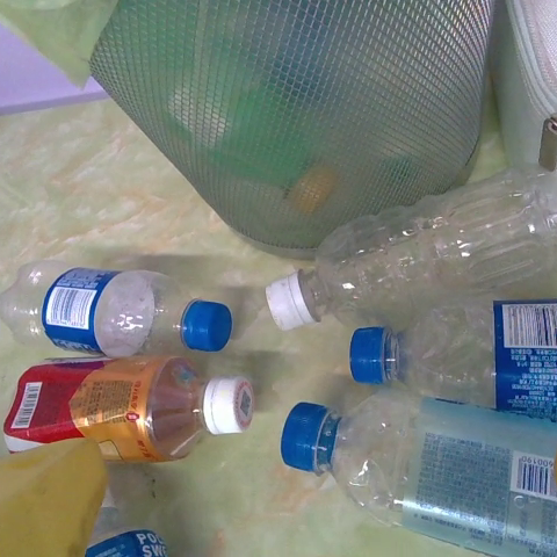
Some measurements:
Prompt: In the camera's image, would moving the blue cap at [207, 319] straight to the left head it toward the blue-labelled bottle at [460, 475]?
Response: No

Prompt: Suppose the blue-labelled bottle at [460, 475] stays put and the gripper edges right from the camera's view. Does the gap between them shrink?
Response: Yes

